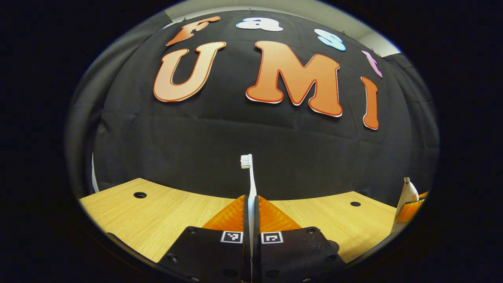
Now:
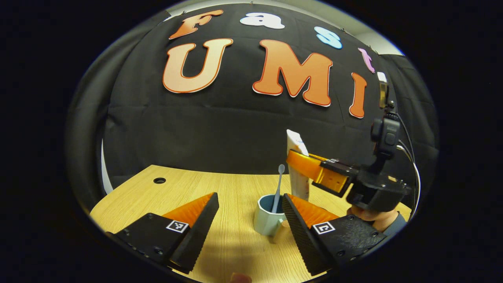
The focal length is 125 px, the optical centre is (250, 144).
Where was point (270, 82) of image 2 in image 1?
[267, 87]
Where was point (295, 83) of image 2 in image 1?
[298, 88]
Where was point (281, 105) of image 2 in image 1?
[283, 115]
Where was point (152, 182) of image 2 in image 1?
[132, 195]
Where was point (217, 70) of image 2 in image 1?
[207, 75]
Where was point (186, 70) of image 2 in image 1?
[176, 76]
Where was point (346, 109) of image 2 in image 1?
[360, 119]
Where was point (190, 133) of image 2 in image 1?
[176, 147]
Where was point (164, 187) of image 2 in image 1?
[142, 202]
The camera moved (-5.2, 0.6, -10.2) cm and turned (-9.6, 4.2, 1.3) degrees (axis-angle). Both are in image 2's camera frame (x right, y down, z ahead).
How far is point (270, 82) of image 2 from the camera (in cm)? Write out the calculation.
In image 1: (267, 87)
Lens distortion: too large to triangulate
Depth ≈ 44.1 cm
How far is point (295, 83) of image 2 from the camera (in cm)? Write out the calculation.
In image 1: (298, 88)
Lens distortion: too large to triangulate
Depth ≈ 44.9 cm
